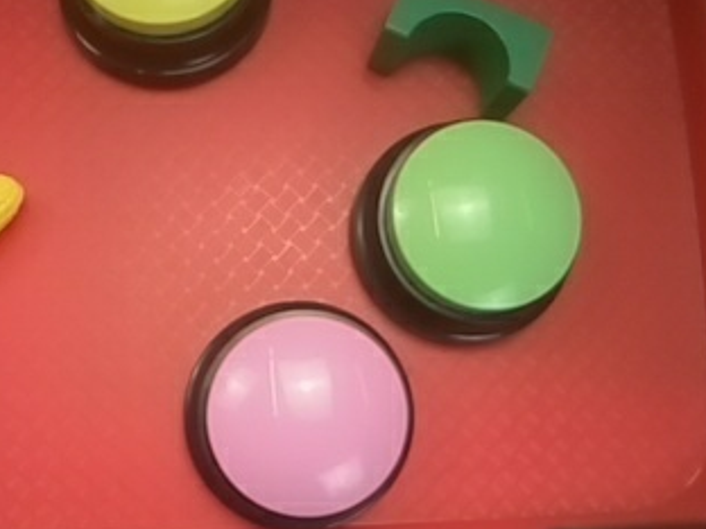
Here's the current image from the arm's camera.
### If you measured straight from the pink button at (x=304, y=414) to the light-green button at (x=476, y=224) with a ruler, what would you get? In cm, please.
9.6

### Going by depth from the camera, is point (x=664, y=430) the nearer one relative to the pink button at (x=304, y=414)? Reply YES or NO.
NO

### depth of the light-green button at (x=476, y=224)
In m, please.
0.292

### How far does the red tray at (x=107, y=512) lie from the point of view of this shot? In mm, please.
272

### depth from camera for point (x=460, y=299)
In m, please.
0.286

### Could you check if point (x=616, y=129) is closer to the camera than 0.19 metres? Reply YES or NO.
NO

